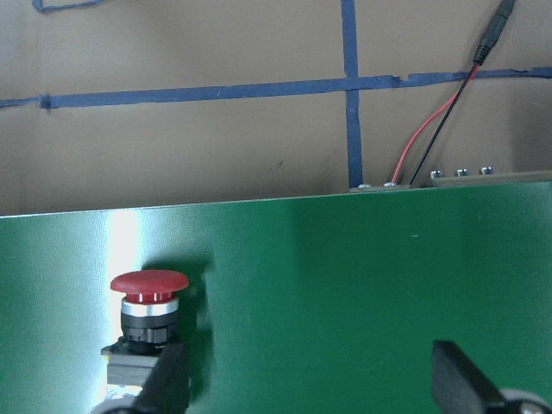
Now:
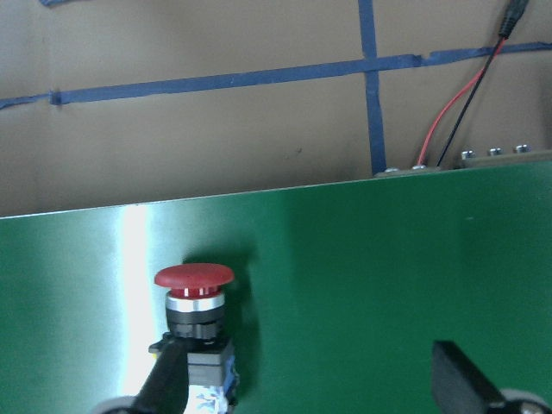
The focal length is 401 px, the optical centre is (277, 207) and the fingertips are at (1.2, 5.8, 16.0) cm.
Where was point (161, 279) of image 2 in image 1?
[117, 284]
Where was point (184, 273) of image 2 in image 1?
[140, 279]
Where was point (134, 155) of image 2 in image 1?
[120, 161]
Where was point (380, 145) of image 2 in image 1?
[358, 161]
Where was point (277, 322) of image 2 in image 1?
[234, 328]
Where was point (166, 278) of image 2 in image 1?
[122, 283]
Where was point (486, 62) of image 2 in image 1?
[460, 86]
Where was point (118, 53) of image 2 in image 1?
[109, 62]
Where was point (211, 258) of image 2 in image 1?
[169, 265]
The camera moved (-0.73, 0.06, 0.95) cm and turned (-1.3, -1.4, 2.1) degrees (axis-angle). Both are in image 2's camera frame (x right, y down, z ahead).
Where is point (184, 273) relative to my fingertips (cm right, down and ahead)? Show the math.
In image 1: (140, 279)
Lens distortion: too large to triangulate
Depth by eye ≈ 20.4 cm
Right of the camera = (x - centre x) · depth / focal length = (184 - 277) · 20.4 / 401 = -4.7 cm
Down from the camera = (y - centre y) · depth / focal length = (273 - 207) · 20.4 / 401 = 3.4 cm
Offset = (right, down, depth) - fingertips = (-4.7, 3.4, 20.4) - (1.2, 5.8, 16.0) = (-5.9, -2.4, 4.4) cm
Between the fingers? no
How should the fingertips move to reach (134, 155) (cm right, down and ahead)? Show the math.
In image 1: (120, 161)
Lens distortion: small
Without the rotation = (120, 161) rotated by (1.3, 1.4, -2.1) degrees = (129, 158)
Parallax in x = 129 - 134 = -5 px, too small to triangulate
Depth by eye ≈ 29.9 cm
Right of the camera = (x - centre x) · depth / focal length = (134 - 277) · 29.9 / 401 = -10.7 cm
Down from the camera = (y - centre y) · depth / focal length = (155 - 207) · 29.9 / 401 = -3.9 cm
Offset = (right, down, depth) - fingertips = (-10.7, -3.9, 29.9) - (1.2, 5.8, 16.0) = (-11.9, -9.7, 13.9) cm
Between the fingers? no
